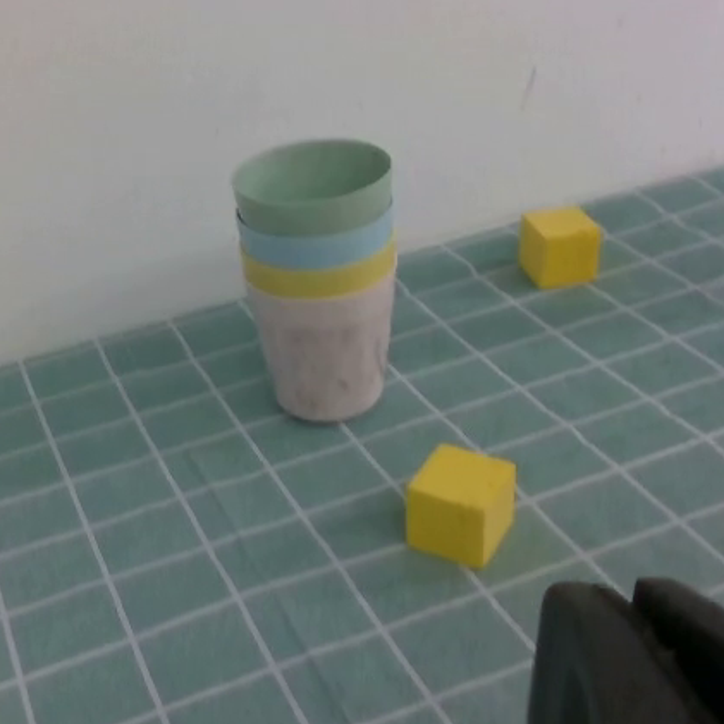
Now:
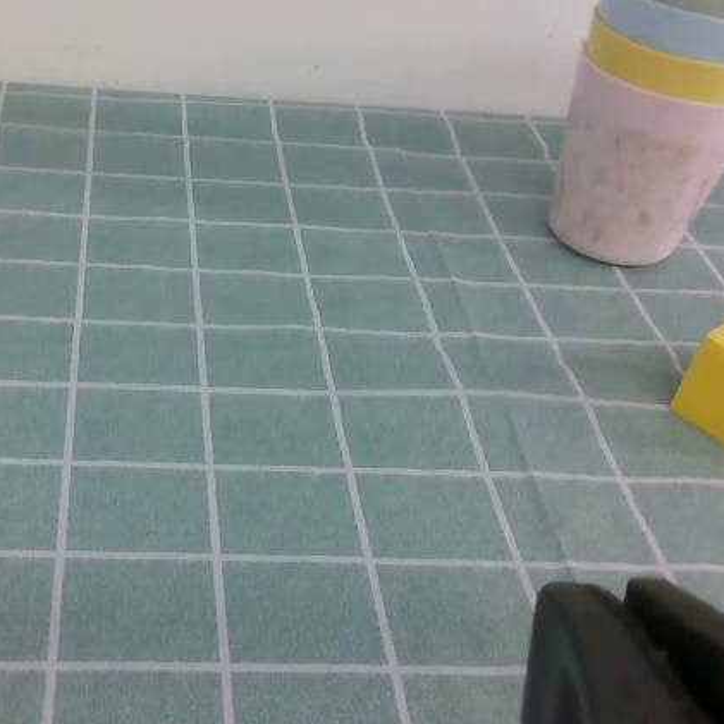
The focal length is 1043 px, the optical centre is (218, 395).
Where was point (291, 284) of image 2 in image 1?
[76, 542]
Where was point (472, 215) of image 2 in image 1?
[215, 415]
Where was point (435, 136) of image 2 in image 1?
[169, 347]
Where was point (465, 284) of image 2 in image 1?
[221, 486]
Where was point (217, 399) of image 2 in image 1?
[33, 685]
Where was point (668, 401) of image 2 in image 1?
[404, 539]
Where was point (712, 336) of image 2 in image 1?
[414, 484]
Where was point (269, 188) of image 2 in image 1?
[36, 451]
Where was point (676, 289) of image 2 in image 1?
[392, 427]
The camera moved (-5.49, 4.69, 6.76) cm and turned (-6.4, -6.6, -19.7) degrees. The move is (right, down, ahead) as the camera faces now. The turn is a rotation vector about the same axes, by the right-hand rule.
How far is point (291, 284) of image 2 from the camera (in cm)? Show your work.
Match in image 1: (76, 542)
Lens distortion: small
With the camera's turn undone = (76, 542) rotated by (6.4, 6.6, 19.7) degrees = (175, 391)
Disparity in x = 175 − 291 = -116 px
Pixels from centre = 175 − 218 = -43 px
Depth = (focal length × move right − pixels from centre × move ahead) / disparity = (1043 × (-5.49) − (-43) × 6.76) / (-116) = (-5726.07 − (-290.68)) / (-116) = -5435.39 / (-116) = 46.9 cm
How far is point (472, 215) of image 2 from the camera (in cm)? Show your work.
Match in image 1: (215, 415)
Lens distortion: small
With the camera's turn undone = (215, 415) rotated by (6.4, 6.6, 19.7) degrees = (347, 319)
Disparity in x = 347 − 472 = -125 px
Pixels from centre = 347 − 218 = 129 px
Depth = (focal length × move right − pixels from centre × move ahead) / disparity = (1043 × (-5.49) − 129 × 6.76) / (-125) = (-5726.07 − 872.04) / (-125) = -6598.11 / (-125) = 52.8 cm
